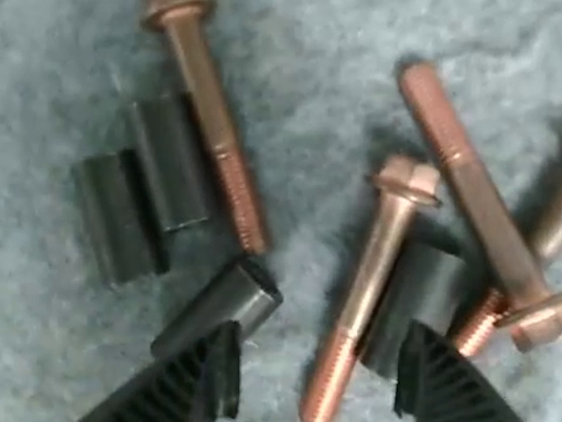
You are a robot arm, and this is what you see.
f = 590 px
Question: Is the spot at 119,82 at less than 9 inches from the camera? Return JSON.
Answer: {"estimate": true}

Question: Range to the spot at 181,315, in inches? Return JSON.
Answer: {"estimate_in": 6.1}

Question: I'd like the distance from the camera to the spot at 136,204. [inches] Return JSON.
Answer: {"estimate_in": 6.2}

Question: Could you figure out which of the spot at 173,367 and the spot at 464,261 is farther away? Return JSON.
Answer: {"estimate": "spot at 464,261"}

Question: From this vantage point, how far off is the spot at 450,150, in inches? Return JSON.
Answer: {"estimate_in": 5.7}

Question: If I'm looking through this camera, how far away is the spot at 233,356, in inches? Return JSON.
Answer: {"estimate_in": 4.6}

Question: How much is the distance from the spot at 119,82 to the spot at 181,315, in inches? Return JSON.
Answer: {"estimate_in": 2.7}

